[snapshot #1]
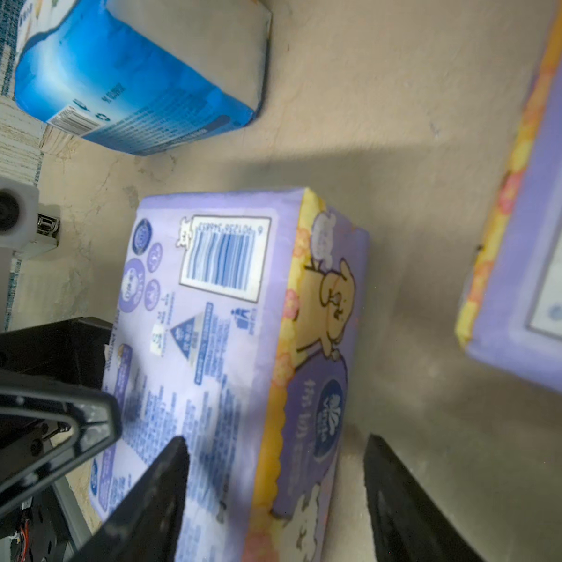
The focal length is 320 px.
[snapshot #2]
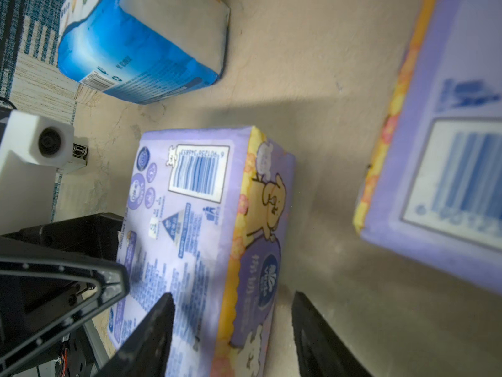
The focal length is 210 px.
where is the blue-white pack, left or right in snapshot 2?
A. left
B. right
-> A
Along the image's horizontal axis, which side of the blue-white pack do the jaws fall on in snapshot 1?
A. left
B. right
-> B
